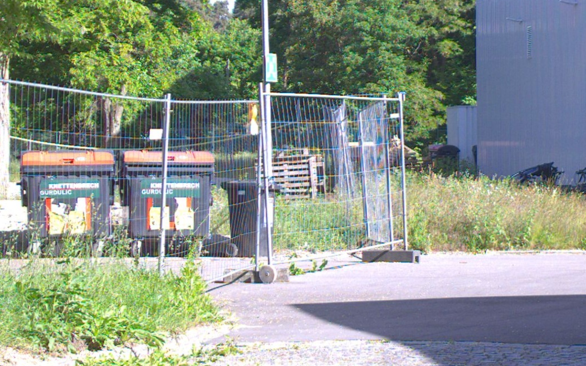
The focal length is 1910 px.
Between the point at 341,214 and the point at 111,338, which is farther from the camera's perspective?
the point at 341,214

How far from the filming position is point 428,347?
1390 cm

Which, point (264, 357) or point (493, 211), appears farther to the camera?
point (493, 211)

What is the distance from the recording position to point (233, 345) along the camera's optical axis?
14.8 metres

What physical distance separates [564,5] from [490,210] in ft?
127

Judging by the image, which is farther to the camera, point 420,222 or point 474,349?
point 420,222

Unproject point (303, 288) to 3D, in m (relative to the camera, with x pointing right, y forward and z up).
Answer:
(0.11, 19.97, -1.09)

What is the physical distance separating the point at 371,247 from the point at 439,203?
143 cm

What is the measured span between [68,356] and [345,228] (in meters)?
14.6

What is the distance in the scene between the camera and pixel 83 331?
44.5 ft

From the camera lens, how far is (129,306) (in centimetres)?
1468

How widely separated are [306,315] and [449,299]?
176 cm

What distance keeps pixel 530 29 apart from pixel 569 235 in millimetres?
43990

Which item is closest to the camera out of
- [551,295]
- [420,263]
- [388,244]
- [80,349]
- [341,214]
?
[80,349]

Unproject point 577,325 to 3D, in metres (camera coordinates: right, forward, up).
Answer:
(2.30, 15.49, -1.15)

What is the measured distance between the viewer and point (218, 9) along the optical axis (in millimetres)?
67159

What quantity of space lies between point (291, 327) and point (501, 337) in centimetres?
216

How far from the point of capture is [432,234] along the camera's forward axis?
88.6 feet

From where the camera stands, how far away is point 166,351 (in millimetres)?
14081

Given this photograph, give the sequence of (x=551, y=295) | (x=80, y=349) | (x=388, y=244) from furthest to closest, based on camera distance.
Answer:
(x=388, y=244) → (x=551, y=295) → (x=80, y=349)

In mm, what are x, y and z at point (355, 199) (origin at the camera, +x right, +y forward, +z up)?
(1083, 33249, -290)

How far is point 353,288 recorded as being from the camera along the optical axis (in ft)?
65.3

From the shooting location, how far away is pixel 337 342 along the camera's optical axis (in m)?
14.5
